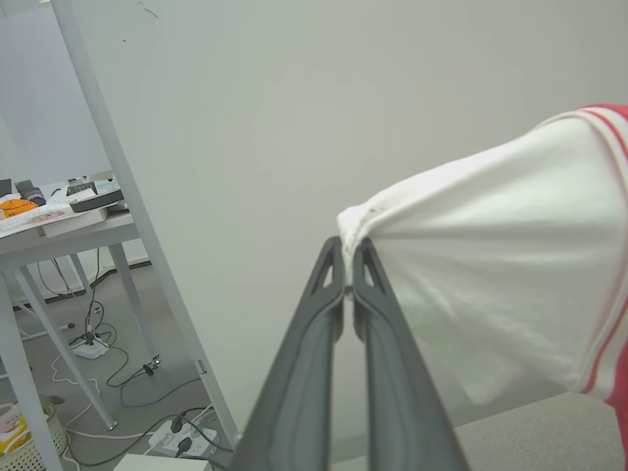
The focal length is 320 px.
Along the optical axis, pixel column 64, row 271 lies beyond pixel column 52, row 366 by 83 centimetres.
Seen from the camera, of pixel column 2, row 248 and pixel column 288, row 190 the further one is pixel column 2, row 248.
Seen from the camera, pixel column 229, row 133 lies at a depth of 51 centimetres.
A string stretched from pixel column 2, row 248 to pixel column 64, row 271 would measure 226 centimetres.
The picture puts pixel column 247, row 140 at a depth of 51 centimetres.
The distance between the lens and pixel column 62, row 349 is 109 centimetres.
